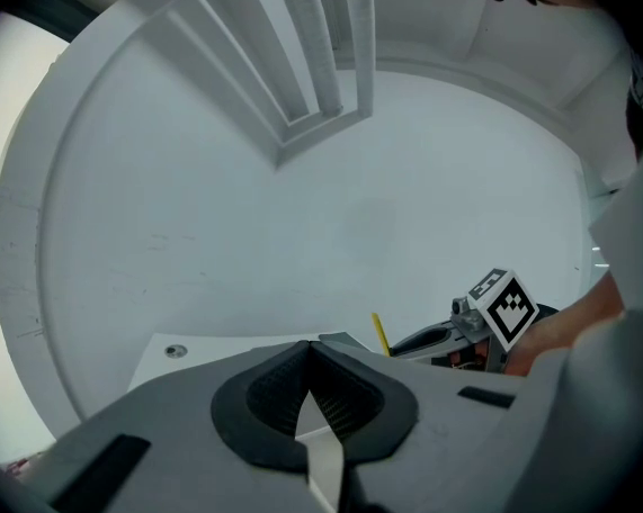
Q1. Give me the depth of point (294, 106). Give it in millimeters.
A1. 866 mm.

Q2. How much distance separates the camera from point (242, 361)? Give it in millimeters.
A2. 73 mm.

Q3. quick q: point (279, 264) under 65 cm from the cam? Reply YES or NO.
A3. NO.

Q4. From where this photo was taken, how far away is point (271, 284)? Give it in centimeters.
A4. 92.0 cm.

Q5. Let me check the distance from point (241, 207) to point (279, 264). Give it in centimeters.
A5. 36.4 cm.

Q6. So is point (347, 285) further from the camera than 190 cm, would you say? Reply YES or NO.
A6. NO.

